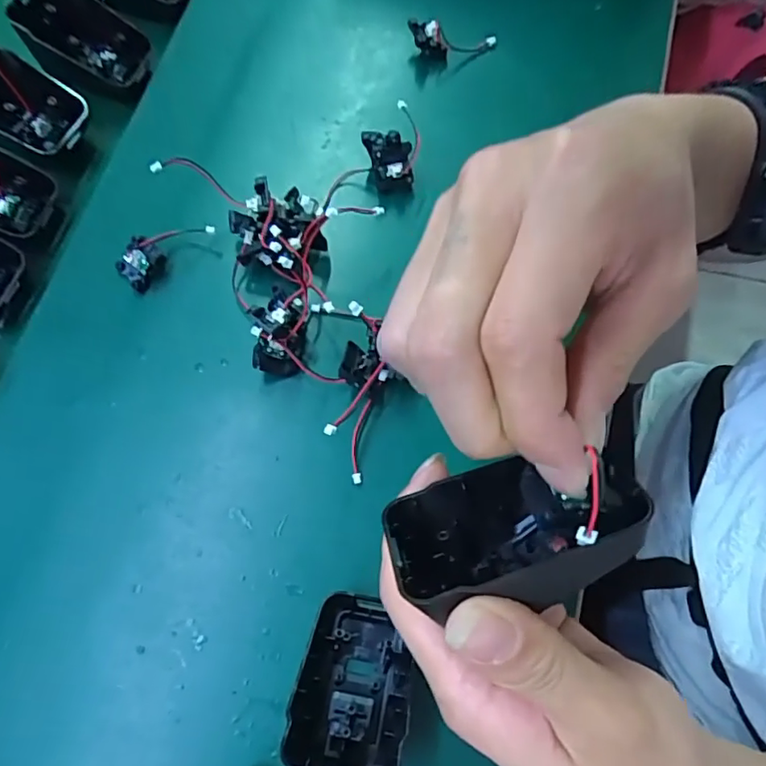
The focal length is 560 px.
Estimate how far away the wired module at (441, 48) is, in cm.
33.7
